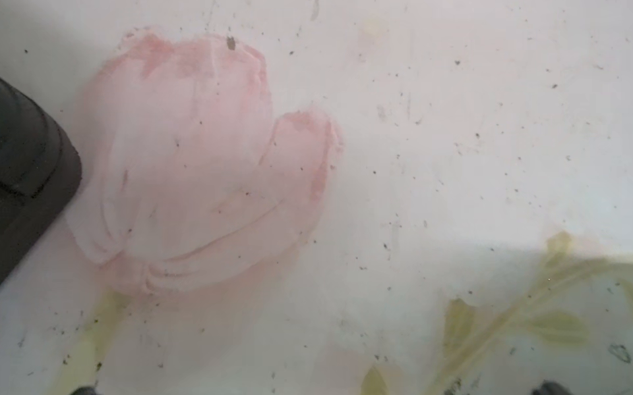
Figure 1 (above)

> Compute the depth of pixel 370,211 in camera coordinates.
18.8 cm
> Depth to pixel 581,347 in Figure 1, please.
18.7 cm
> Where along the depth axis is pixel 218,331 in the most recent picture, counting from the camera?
16.8 cm
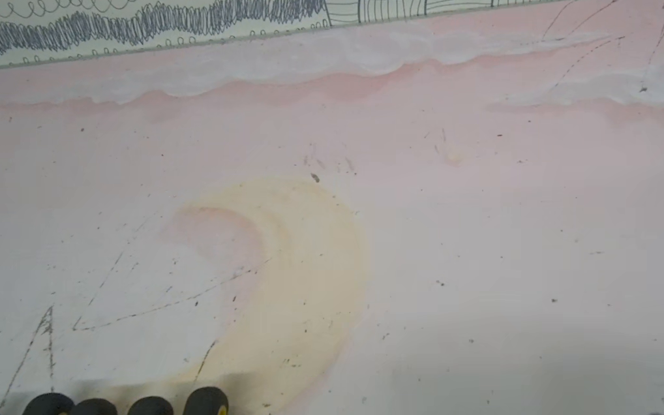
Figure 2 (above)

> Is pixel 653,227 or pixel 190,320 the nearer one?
Pixel 653,227
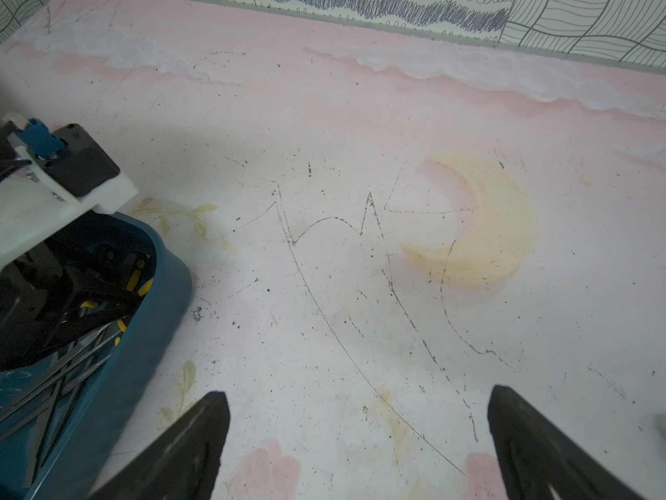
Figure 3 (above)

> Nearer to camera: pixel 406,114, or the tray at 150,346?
The tray at 150,346
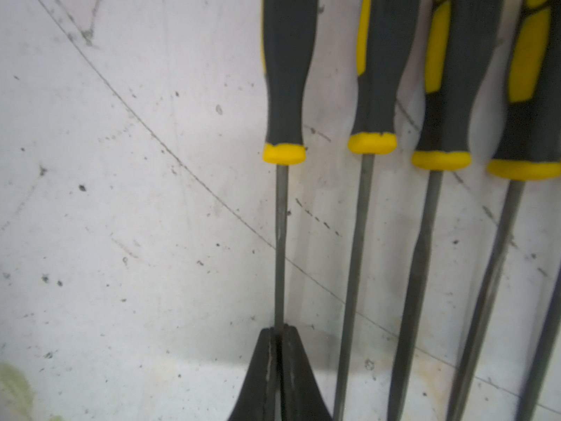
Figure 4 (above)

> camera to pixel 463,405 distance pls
10.3 cm
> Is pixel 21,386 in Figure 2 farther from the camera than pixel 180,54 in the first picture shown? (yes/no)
Yes
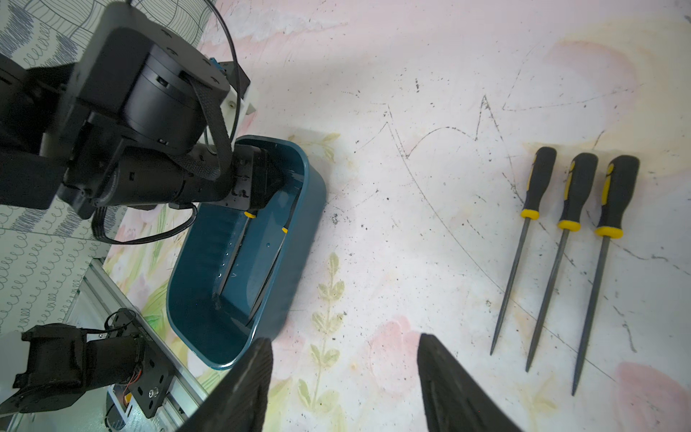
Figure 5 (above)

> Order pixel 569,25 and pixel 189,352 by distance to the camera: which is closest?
Pixel 569,25
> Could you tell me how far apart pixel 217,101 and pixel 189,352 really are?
35.9 cm
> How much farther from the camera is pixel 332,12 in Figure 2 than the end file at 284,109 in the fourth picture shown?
38.3 cm
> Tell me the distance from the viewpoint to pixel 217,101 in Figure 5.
17.6 cm
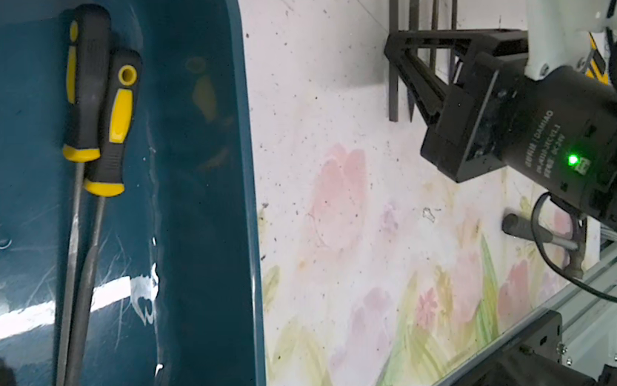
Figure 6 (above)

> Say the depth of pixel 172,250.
24.8 cm
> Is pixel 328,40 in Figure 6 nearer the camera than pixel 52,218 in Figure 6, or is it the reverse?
Pixel 52,218 in Figure 6
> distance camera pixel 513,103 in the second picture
29.5 cm
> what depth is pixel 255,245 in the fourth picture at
9.5 cm
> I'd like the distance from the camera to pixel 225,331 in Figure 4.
10.2 cm
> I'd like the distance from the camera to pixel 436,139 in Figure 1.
20.1 cm
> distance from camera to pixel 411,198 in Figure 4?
9.0 cm
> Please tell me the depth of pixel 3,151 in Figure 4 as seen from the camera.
9.1 cm
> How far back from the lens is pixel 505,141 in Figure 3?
32.0 cm
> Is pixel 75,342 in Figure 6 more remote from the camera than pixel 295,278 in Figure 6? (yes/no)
No
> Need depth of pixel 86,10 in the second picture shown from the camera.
49.7 cm
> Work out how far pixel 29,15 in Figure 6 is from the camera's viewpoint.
18.7 cm
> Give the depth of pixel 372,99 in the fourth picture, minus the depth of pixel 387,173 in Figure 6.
-30.0 cm
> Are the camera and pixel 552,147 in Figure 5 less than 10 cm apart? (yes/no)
No
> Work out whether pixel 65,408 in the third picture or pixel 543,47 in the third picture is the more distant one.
Pixel 543,47 in the third picture
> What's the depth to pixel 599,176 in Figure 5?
20.7 cm
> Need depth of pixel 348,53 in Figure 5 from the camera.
37.0 cm
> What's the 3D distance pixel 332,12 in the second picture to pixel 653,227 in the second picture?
36.0 cm
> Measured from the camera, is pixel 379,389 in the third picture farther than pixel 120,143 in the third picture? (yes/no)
No
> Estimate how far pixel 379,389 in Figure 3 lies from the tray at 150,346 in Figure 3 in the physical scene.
19.7 cm
